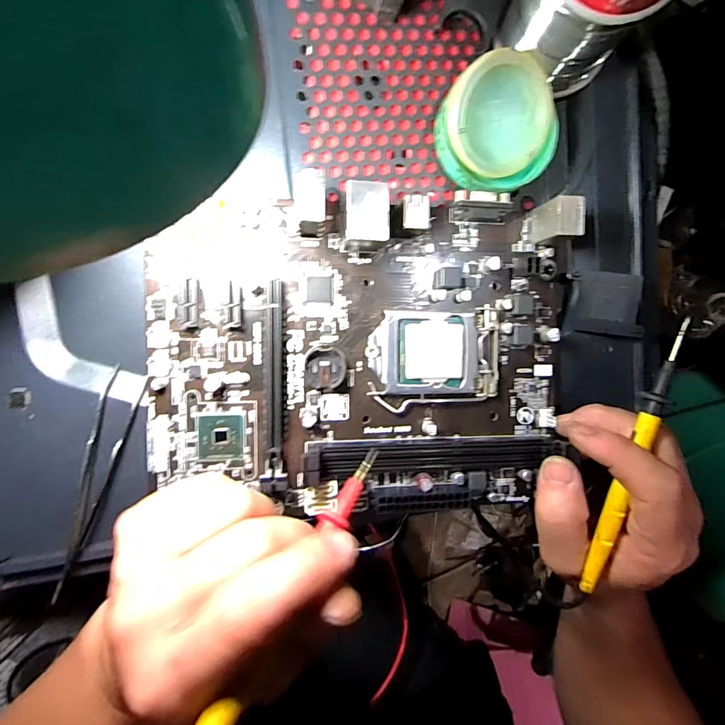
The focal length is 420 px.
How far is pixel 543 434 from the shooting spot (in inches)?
9.64

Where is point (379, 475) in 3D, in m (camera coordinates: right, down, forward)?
(0.009, 0.062, 0.233)

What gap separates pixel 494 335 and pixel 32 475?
0.247 meters

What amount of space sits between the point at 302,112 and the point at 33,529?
0.826 ft

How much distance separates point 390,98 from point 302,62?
0.163 ft

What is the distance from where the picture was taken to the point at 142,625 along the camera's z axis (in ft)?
0.463

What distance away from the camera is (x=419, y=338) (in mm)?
228

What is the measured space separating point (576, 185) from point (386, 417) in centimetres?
17.6

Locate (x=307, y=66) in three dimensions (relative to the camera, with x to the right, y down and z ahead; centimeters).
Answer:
(-2.9, -15.5, 21.3)

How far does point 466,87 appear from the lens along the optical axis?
0.655 ft

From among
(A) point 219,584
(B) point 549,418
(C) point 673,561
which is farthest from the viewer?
(B) point 549,418

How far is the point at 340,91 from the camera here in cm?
21.8

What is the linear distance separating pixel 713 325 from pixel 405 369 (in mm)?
617

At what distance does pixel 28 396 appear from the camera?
207 mm

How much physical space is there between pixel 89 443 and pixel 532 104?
0.287m

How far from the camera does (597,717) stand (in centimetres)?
30.4

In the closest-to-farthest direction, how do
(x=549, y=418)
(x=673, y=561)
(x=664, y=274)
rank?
(x=673, y=561) < (x=549, y=418) < (x=664, y=274)

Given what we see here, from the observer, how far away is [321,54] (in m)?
0.215

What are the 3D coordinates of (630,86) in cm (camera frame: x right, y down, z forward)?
(15.5, -15.9, 23.2)

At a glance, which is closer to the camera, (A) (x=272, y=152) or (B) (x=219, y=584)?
(B) (x=219, y=584)

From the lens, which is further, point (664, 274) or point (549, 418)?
point (664, 274)

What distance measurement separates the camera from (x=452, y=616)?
69.5cm

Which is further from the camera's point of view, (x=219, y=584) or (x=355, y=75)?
(x=355, y=75)
